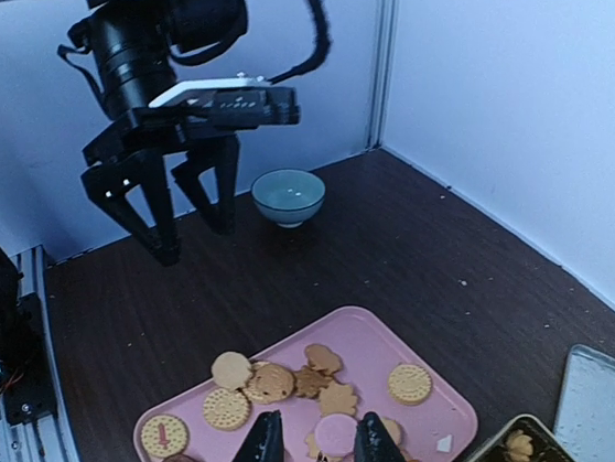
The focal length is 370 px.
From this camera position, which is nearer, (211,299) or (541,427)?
(541,427)

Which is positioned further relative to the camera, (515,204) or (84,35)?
(515,204)

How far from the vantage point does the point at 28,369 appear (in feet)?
1.13

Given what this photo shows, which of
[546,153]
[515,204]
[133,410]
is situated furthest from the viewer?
[515,204]

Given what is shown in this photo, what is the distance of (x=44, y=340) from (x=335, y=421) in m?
0.37

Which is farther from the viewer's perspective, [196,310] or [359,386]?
[196,310]

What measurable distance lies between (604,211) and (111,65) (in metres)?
0.65

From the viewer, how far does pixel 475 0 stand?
0.50m

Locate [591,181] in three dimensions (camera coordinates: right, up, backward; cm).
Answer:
(43.6, 7.5, -45.7)

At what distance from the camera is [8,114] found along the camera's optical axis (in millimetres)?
394

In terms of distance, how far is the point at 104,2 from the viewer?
7.77 inches

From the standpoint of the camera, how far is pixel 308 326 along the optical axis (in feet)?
1.39

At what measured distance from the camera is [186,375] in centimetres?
38.0

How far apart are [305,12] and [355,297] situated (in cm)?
48.0

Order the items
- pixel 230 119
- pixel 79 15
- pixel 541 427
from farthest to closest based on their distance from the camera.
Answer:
1. pixel 79 15
2. pixel 541 427
3. pixel 230 119

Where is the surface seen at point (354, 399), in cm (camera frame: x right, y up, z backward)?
(4.7, -17.1, -35.2)

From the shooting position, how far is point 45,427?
0.30 m

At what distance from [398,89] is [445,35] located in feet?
0.56

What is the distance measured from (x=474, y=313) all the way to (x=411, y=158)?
416mm

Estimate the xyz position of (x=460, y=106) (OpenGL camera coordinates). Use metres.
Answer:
(0.280, 0.229, -0.623)

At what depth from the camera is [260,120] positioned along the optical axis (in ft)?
0.70

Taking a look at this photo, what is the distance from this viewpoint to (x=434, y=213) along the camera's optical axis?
2.038 feet

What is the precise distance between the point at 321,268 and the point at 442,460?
296mm
